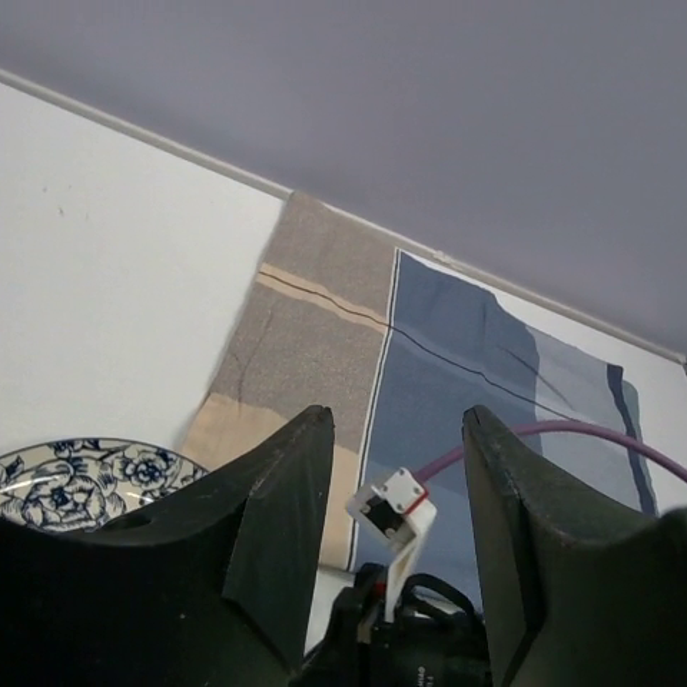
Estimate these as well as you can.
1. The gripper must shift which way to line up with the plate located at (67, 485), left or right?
left
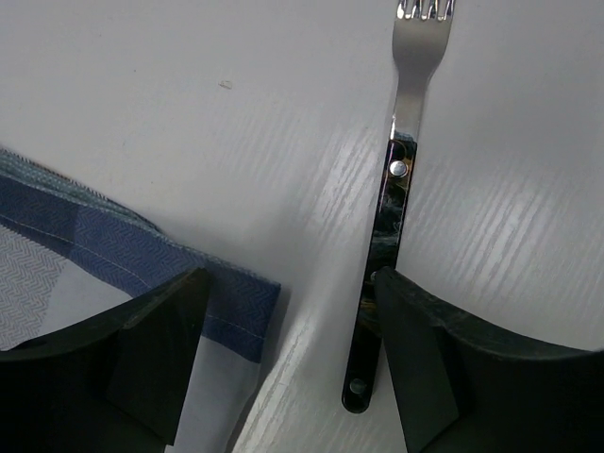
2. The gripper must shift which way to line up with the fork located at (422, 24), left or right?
right
